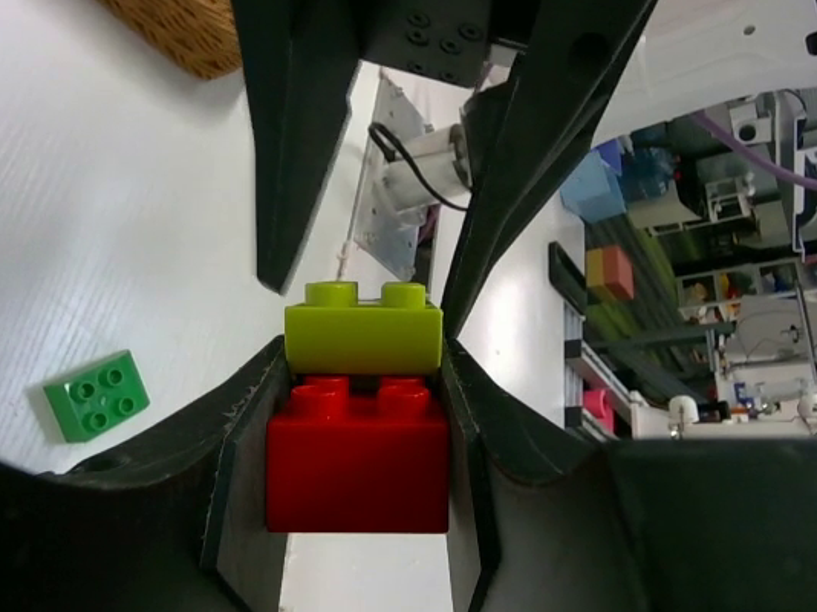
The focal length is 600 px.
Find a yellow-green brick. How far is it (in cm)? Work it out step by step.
Pixel: (361, 338)
Edges: (285, 328), (442, 328)
Span in pixels = 442 - 285 = 157 px
Physical span ≈ 3.2 cm
Distance = focal length * physical span / span in pixels = 600 * 3.2 / 157 = 12.2 cm
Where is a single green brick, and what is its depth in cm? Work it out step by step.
Pixel: (100, 395)
Edges: (81, 367), (111, 428)
Span in pixels = sqrt((111 - 81)^2 + (428 - 367)^2) = 68 px
Physical span ≈ 3.3 cm
Distance = focal length * physical span / span in pixels = 600 * 3.3 / 68 = 29.1 cm
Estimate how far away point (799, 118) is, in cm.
70.2
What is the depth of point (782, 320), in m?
2.928
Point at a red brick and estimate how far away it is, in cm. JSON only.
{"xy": [360, 476], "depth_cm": 10.3}
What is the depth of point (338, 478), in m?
0.103
